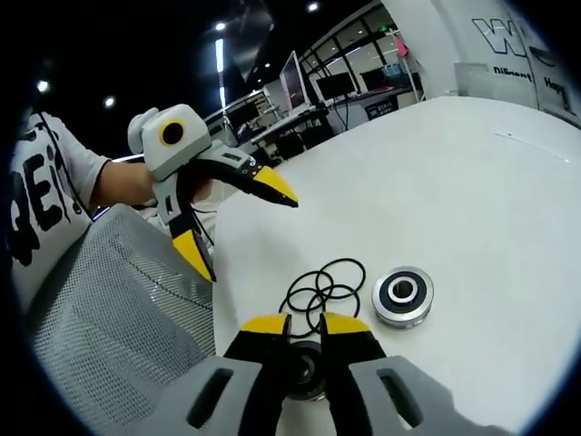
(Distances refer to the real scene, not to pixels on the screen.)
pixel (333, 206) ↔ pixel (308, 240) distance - 0.063 m
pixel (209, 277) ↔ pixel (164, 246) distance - 0.160 m
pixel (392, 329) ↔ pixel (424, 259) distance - 0.063 m
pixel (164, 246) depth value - 0.231 m
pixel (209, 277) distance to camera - 0.134 m
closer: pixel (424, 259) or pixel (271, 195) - pixel (424, 259)
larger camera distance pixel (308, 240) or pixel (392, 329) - pixel (308, 240)
